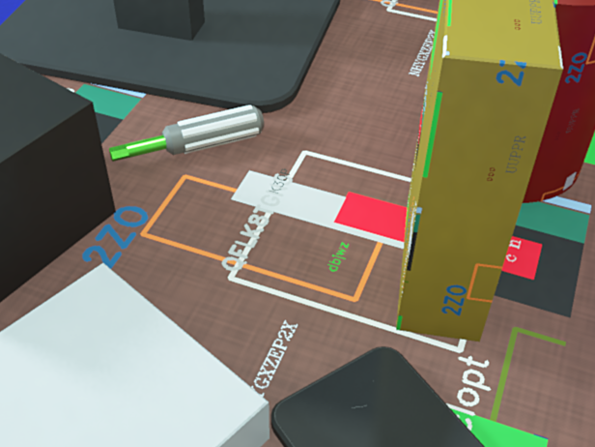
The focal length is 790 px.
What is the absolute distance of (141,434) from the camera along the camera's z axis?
1.006ft

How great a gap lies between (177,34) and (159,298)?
0.723 ft

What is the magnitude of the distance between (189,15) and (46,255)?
20.5 centimetres

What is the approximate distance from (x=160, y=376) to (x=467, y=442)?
0.429ft

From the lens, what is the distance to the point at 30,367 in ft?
1.075

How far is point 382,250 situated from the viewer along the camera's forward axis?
41.9 centimetres

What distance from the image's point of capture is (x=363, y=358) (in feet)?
1.182

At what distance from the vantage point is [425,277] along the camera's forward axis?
1.151 feet

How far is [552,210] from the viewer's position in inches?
17.39

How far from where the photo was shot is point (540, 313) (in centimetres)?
39.0

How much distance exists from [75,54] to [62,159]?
16.9 cm

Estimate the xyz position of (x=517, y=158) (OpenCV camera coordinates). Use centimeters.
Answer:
(8.2, -2.4, 29.6)

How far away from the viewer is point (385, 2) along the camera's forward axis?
59.6cm

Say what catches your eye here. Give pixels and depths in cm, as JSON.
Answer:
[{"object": "screwdriver", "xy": [197, 134], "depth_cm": 46.0}]

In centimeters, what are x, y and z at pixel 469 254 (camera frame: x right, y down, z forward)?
(7.3, 1.3, 33.6)
